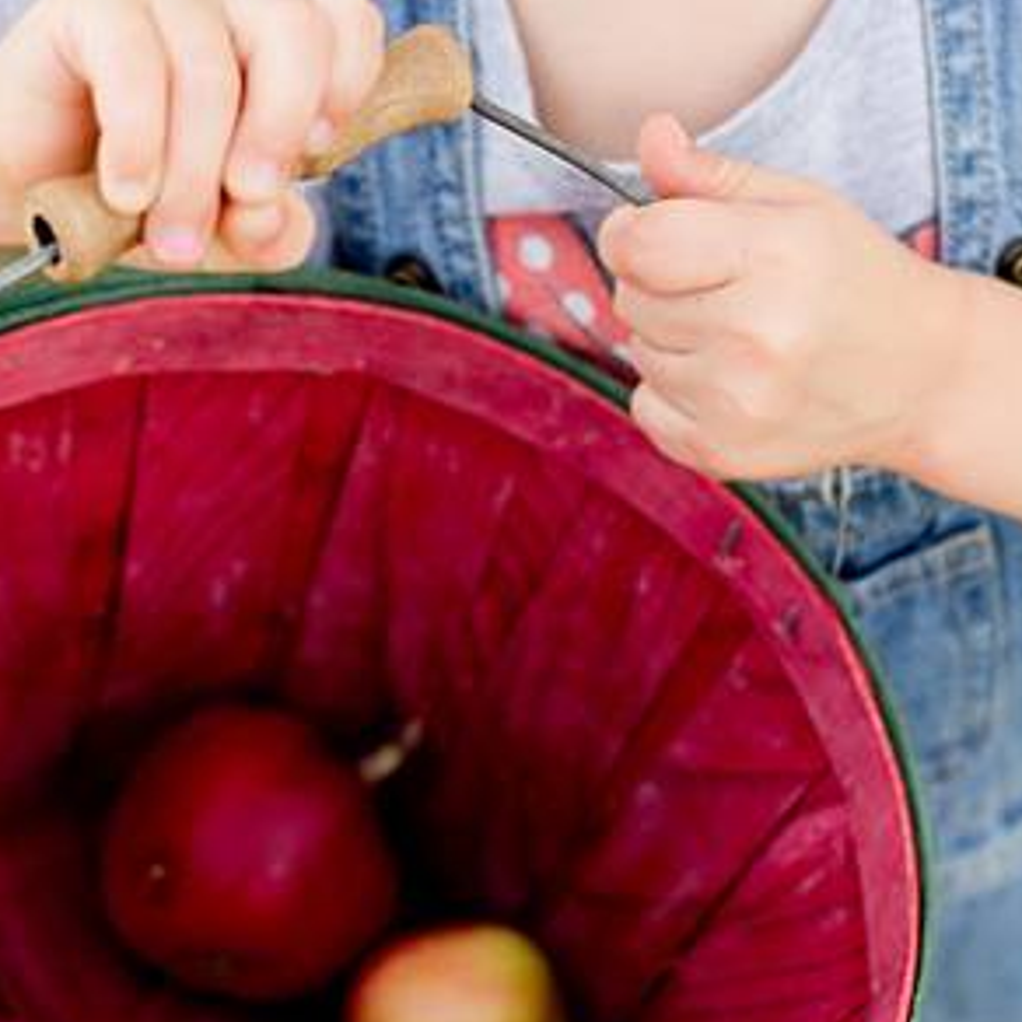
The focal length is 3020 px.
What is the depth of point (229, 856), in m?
1.42
